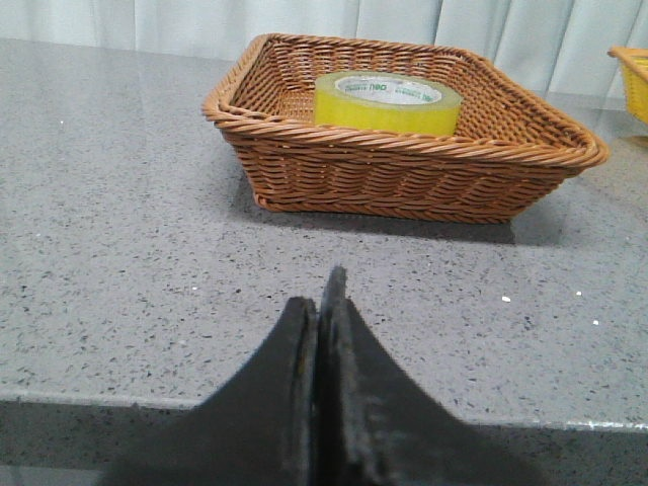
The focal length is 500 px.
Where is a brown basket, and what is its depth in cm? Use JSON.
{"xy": [405, 172], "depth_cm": 28.7}
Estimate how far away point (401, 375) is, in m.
0.077
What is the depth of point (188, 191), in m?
0.335
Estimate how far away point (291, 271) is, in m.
0.262
